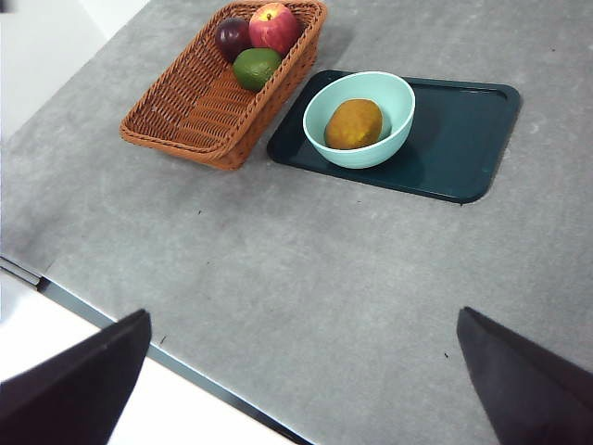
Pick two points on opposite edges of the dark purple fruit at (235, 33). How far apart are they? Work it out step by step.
Physical span ~ 5.6 cm
Opposite edges: (218, 48), (248, 23)
Apparent span = sqrt((248 - 218)**2 + (48 - 23)**2) = 39 px
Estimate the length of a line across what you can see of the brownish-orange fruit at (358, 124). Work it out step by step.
Physical span ~ 6.0 cm
Opposite edges: (327, 124), (382, 124)
Apparent span = 382 - 327 = 55 px
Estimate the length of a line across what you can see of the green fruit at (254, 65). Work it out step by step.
Physical span ~ 6.2 cm
Opposite edges: (240, 86), (267, 48)
Apparent span = sqrt((267 - 240)**2 + (86 - 48)**2) = 47 px
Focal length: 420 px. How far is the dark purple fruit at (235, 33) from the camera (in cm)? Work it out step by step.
Distance = focal length * physical span / apparent span = 420 * 5.6 / 39 = 60.3 cm
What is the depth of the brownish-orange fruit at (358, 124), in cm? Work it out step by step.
Distance = focal length * physical span / apparent span = 420 * 6.0 / 55 = 45.8 cm
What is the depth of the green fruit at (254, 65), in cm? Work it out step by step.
Distance = focal length * physical span / apparent span = 420 * 6.2 / 47 = 55.4 cm
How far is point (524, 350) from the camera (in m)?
0.09
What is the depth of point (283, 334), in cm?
39.3
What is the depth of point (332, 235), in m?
0.44
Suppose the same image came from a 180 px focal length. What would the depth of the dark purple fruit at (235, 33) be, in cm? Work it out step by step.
Distance = focal length * physical span / apparent span = 180 * 5.6 / 39 = 25.8 cm
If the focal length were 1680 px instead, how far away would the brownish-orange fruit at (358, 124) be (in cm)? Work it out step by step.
Distance = focal length * physical span / apparent span = 1680 * 6.0 / 55 = 183.3 cm
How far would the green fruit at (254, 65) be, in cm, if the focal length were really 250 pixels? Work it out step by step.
Distance = focal length * physical span / apparent span = 250 * 6.2 / 47 = 33.0 cm
